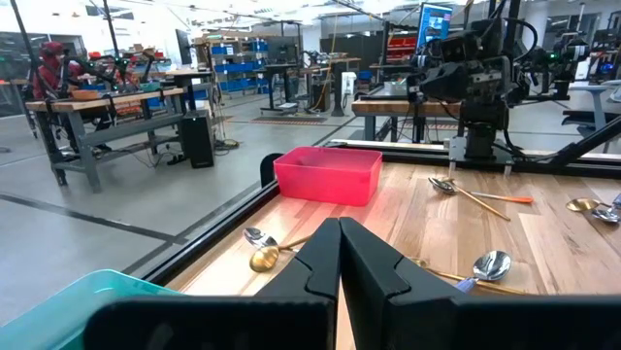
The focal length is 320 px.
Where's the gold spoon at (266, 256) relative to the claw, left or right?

I'd say left.

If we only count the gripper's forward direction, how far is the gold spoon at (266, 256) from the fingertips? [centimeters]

Approx. 24.9 cm.

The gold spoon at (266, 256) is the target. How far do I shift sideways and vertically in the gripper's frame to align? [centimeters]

Shift 7.1 cm left and 17.7 cm down.

